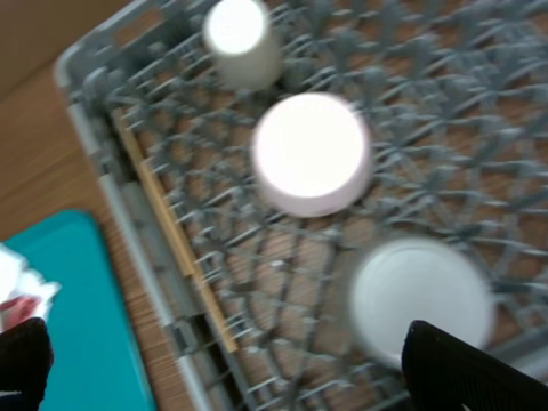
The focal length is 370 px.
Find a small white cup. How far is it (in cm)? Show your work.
Pixel: (240, 38)
Edges: (211, 56), (273, 33)
Size in pixels = √((273 − 211)² + (56 − 33)²) = 66 px
Real size ≈ 6.2 cm
Distance from the camera = focal length × real size ÷ size in pixels = 370 × 6.2 ÷ 66 = 34.8 cm
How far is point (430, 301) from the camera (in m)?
0.27
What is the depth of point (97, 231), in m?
0.47
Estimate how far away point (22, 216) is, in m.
0.52
